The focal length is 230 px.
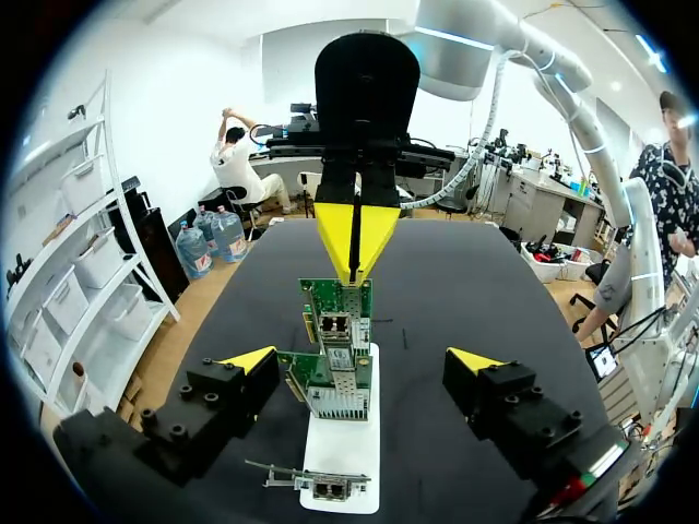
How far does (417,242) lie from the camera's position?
21.30 inches

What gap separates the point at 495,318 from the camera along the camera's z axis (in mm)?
341

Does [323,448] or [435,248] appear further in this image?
[435,248]

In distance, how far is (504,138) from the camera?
1630mm

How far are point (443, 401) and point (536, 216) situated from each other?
6.256 ft

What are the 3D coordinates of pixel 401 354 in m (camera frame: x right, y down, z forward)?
(0.057, 0.122, 0.301)

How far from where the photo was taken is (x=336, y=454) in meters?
0.184

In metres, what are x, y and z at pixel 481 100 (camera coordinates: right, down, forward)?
(1.535, -2.110, 2.045)

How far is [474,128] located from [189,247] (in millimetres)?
3353

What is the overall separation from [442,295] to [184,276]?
1.913m

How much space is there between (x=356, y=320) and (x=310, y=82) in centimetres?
310.6

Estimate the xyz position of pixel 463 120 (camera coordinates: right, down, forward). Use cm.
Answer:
(129.4, -183.2, 223.5)

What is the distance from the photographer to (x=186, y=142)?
1564mm

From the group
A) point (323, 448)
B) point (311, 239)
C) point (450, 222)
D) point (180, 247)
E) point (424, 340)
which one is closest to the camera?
point (323, 448)

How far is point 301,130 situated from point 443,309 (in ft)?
1.099

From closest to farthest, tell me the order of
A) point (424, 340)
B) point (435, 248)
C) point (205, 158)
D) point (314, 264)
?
point (424, 340) < point (314, 264) < point (435, 248) < point (205, 158)

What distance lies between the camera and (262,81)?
2111 millimetres

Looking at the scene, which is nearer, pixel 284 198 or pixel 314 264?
pixel 314 264

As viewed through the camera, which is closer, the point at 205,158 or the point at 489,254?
the point at 489,254

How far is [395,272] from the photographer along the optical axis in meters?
0.451

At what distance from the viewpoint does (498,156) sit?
1.713m

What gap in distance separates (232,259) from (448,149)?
2558mm

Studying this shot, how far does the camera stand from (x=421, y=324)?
13.50 inches
